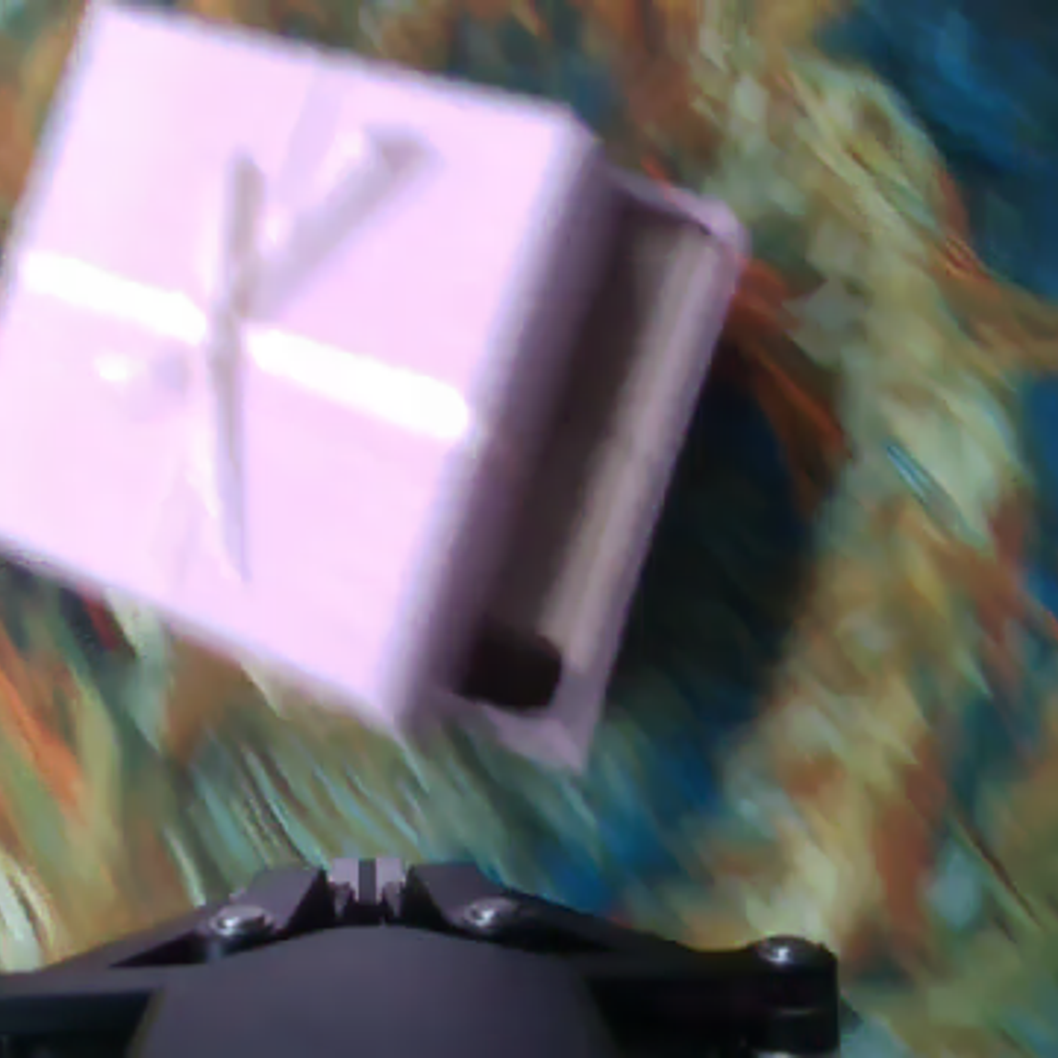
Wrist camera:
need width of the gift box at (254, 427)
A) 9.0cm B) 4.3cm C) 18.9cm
C
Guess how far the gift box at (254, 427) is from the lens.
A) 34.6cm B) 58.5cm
A
